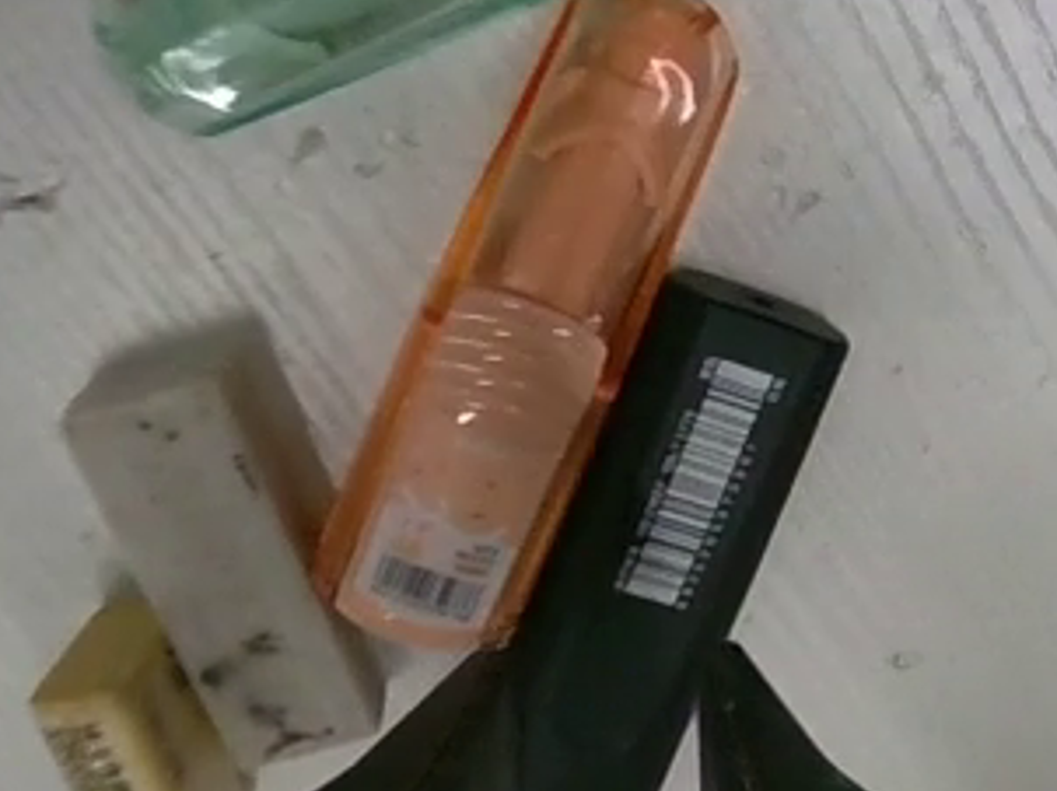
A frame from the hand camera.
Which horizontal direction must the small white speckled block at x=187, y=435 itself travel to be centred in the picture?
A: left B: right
B
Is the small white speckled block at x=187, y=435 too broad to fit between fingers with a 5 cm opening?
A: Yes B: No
B
